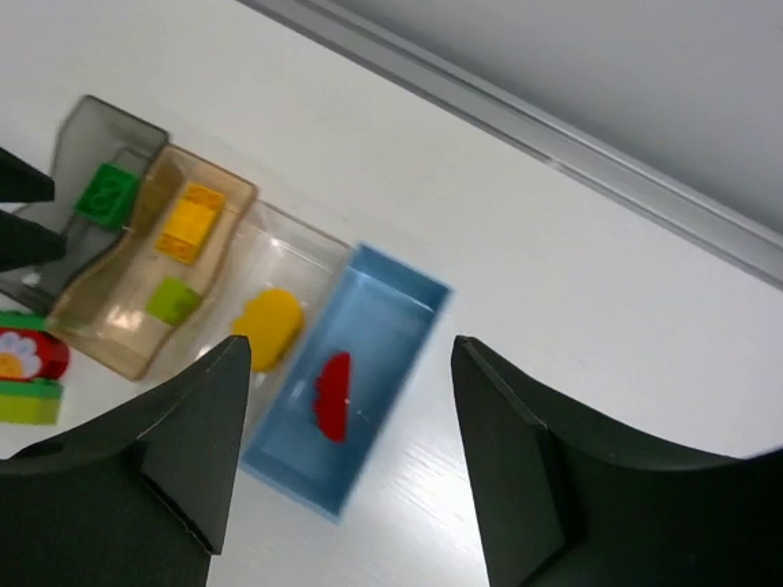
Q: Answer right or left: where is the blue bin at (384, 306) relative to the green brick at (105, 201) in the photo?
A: Right
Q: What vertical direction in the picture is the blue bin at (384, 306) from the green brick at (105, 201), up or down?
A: Down
